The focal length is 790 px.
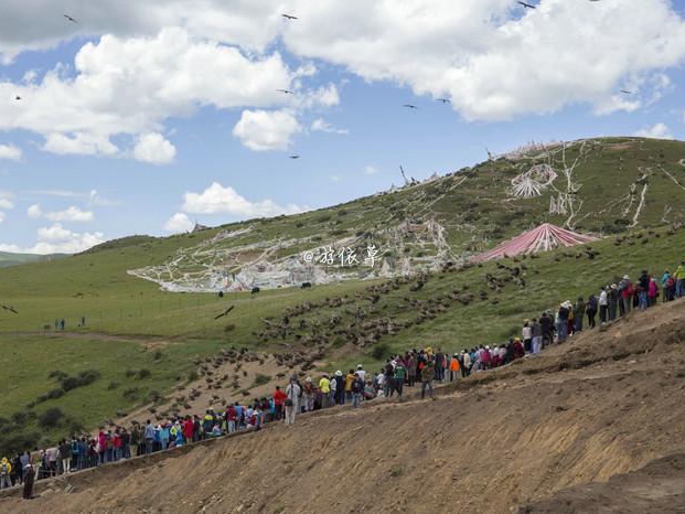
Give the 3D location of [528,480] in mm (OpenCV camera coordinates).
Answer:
(4009, 4805, 17057)

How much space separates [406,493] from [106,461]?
56.7 feet

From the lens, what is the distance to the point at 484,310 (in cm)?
4830

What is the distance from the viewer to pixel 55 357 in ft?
195

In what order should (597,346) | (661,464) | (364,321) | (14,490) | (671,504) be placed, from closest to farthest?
(671,504)
(661,464)
(597,346)
(14,490)
(364,321)

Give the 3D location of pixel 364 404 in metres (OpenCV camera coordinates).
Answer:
(0.83, 5.51, 29.67)

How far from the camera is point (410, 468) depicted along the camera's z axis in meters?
21.0

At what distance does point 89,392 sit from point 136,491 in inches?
887

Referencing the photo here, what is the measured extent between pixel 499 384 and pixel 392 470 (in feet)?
20.1

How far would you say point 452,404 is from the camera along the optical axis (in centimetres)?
2418

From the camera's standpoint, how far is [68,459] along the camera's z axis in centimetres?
3236

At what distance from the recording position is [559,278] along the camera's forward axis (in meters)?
50.4

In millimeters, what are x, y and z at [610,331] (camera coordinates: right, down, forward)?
(9445, 2625, 27940)

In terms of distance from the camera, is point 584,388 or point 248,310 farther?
point 248,310

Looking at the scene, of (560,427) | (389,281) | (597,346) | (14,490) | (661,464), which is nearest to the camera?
(661,464)

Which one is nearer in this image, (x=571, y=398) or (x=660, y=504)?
(x=660, y=504)

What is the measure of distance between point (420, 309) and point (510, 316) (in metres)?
8.51

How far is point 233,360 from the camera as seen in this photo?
51260mm

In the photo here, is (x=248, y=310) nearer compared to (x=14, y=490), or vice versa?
(x=14, y=490)

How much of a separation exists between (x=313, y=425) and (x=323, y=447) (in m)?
2.07

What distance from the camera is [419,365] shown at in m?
29.9

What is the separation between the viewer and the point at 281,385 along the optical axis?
143 feet

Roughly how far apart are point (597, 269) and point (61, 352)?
39.8 metres
